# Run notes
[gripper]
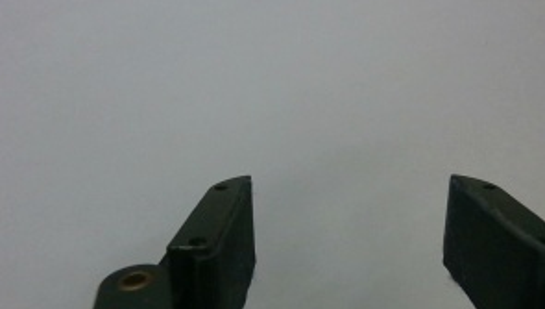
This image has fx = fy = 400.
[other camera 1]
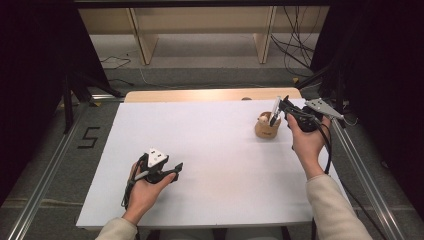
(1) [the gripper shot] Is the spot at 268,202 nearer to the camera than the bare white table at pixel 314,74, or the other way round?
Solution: the spot at 268,202
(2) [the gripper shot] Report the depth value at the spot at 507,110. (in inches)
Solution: 8.0 inches
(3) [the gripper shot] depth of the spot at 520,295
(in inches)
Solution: 2.7 inches
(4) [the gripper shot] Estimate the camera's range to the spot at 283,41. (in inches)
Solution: 10.1 inches
